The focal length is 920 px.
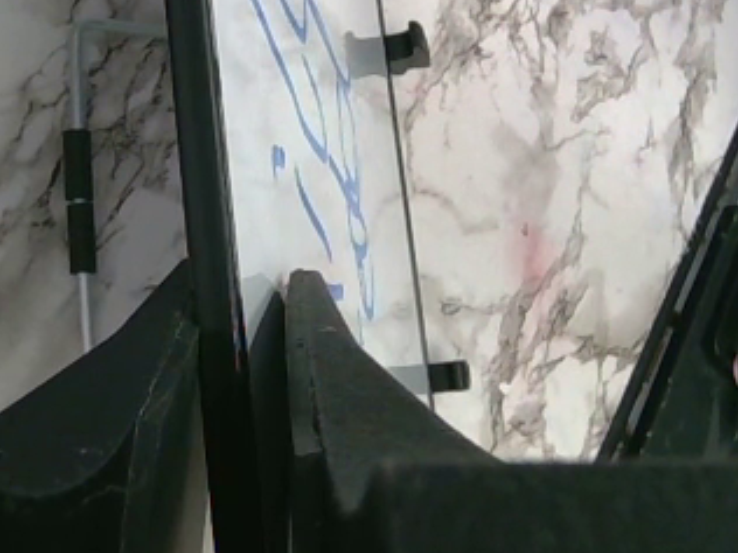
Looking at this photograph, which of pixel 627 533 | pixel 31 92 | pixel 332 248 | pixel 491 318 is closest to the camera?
pixel 627 533

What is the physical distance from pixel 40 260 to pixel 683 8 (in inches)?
18.35

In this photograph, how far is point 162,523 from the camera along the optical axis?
91mm

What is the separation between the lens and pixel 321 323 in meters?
0.12

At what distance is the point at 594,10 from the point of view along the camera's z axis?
54.9cm

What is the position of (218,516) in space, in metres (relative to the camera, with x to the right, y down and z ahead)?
(-0.018, 0.029, 0.111)

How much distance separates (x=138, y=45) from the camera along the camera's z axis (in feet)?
1.17

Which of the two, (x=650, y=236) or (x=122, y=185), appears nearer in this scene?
(x=122, y=185)

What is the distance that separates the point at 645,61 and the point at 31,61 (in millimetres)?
391

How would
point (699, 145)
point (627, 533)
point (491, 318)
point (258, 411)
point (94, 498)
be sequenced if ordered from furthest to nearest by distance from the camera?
point (699, 145)
point (491, 318)
point (258, 411)
point (94, 498)
point (627, 533)

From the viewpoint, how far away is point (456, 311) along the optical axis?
45.1 cm

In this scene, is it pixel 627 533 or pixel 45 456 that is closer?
pixel 627 533

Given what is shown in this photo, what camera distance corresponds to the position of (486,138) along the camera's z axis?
47.8cm

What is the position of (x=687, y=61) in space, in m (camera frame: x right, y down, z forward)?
(0.207, -0.141, 0.604)

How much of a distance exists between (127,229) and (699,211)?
1.264ft

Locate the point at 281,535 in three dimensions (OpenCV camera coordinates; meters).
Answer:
(-0.011, 0.032, 0.115)

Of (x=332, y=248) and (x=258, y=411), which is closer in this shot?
(x=258, y=411)

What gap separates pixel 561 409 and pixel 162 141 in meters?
0.25

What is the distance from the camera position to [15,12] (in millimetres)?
325

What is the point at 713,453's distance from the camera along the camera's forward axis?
559 mm

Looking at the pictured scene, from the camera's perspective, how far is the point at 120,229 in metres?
0.34

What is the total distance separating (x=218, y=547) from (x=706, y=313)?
508mm
